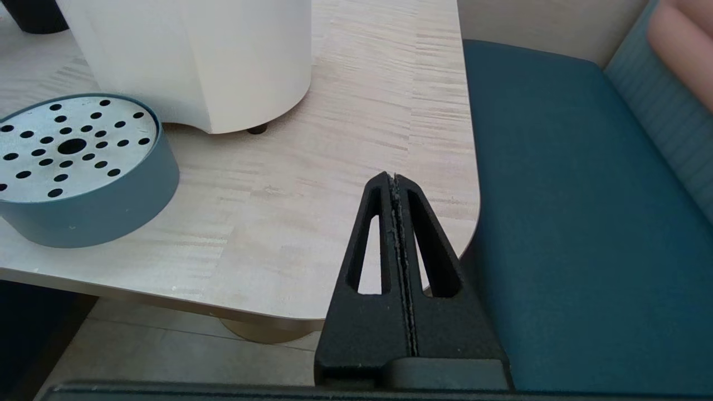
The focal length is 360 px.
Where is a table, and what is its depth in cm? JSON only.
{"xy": [345, 155], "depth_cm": 33.4}
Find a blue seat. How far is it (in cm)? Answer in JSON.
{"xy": [569, 223], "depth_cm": 67.0}
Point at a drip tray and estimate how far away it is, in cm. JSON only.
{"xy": [77, 167], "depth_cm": 24.5}
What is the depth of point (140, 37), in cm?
25.9
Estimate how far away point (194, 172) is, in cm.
31.0
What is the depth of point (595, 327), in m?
0.54
